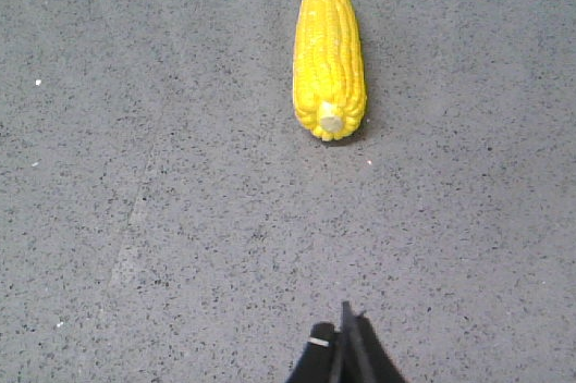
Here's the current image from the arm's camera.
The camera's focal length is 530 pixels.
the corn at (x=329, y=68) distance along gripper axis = 26.8 centimetres.
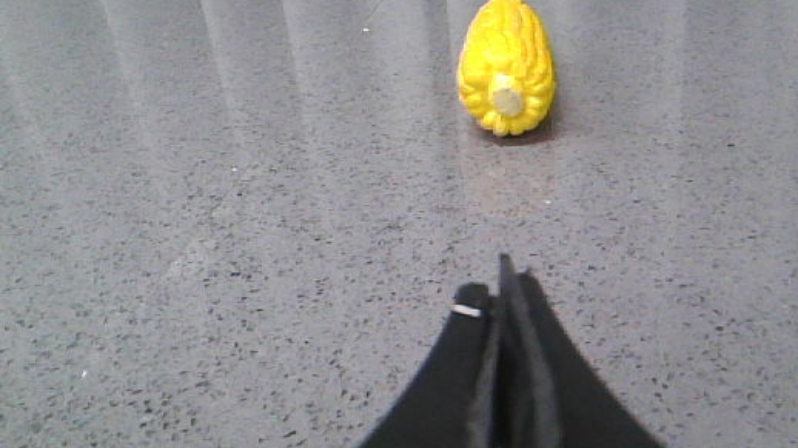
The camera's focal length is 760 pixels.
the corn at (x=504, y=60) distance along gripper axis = 26.1 centimetres.
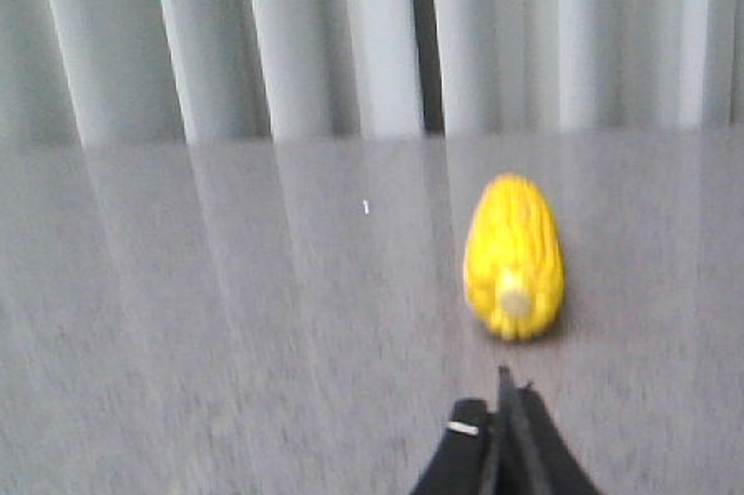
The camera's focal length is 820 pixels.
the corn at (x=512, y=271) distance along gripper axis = 25.7 centimetres.
